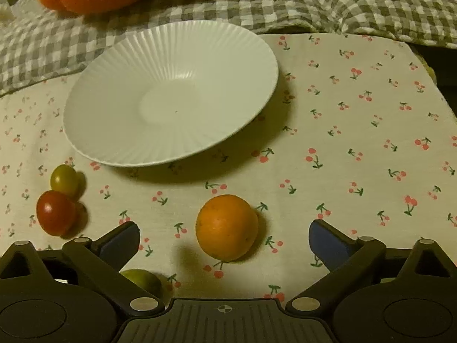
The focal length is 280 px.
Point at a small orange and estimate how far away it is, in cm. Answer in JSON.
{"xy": [226, 227], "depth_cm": 16.1}
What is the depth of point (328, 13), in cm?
34.4
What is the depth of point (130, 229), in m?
0.115
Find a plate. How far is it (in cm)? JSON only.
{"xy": [170, 91], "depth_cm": 28.6}
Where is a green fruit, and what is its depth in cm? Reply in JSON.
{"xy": [144, 279], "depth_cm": 15.7}
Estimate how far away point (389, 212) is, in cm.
18.2
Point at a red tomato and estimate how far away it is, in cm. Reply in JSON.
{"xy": [55, 209], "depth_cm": 18.9}
